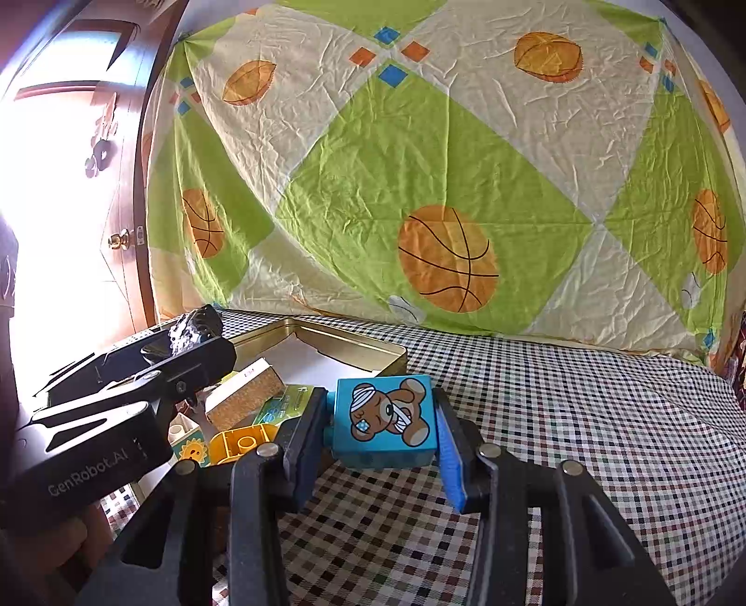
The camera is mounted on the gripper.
> Hey, how wide's the blue toy block at [384, 417], in mm? Digits only.
38
